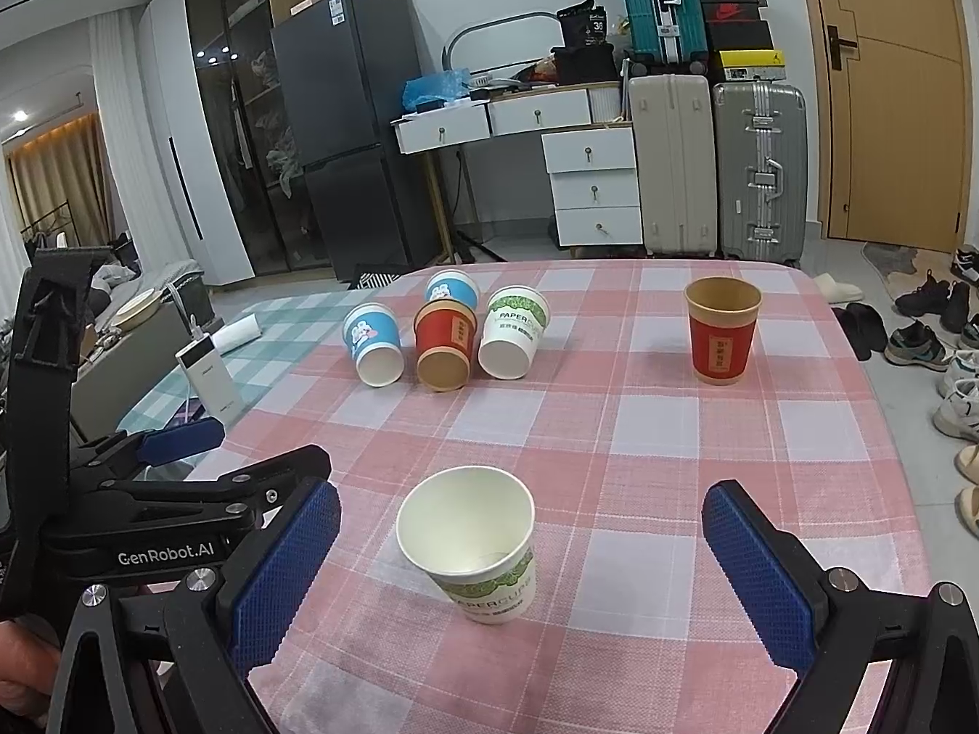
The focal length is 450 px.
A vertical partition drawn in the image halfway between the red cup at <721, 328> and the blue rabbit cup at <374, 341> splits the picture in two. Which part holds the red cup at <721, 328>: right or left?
right
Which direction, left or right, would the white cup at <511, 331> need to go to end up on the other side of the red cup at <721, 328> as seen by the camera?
right
